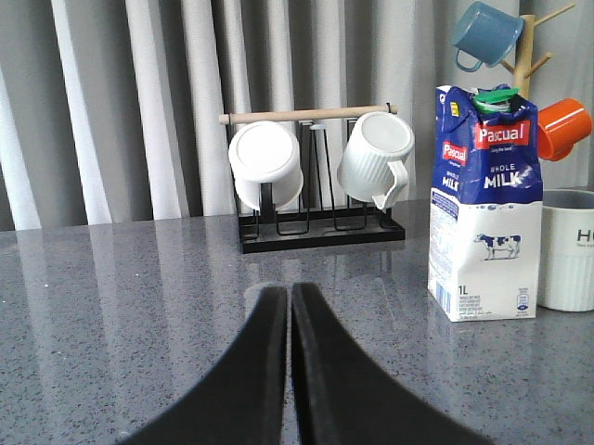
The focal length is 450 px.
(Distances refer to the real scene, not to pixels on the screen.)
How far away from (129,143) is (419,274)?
1.700ft

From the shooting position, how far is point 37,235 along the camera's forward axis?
2.357ft

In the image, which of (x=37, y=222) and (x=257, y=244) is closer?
(x=257, y=244)

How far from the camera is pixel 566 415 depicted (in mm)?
290

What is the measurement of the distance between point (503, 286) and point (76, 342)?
1.225 ft

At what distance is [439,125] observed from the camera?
0.42 m

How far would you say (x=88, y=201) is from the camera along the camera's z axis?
29.76 inches

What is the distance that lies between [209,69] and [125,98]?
0.15 m

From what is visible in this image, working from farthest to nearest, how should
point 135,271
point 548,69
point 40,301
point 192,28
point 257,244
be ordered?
point 548,69
point 192,28
point 257,244
point 135,271
point 40,301

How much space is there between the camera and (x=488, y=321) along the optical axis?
1.322ft

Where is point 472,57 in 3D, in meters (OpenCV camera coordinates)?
(0.254, -0.211, 0.664)

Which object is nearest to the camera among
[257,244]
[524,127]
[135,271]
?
[524,127]

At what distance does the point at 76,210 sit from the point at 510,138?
699 mm

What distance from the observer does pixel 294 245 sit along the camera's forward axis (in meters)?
0.60

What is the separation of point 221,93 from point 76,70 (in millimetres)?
215

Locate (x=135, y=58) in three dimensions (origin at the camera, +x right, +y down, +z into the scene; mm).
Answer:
(-250, -222, 710)

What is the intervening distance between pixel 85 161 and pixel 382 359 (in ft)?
1.91

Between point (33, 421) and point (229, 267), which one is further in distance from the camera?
point (229, 267)

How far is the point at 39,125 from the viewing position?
726 millimetres

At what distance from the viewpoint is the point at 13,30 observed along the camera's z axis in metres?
0.68

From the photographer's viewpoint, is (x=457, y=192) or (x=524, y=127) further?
(x=457, y=192)

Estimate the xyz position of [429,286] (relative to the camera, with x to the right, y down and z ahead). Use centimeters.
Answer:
(13.5, 8.7, 46.7)

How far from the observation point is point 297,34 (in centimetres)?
74.5
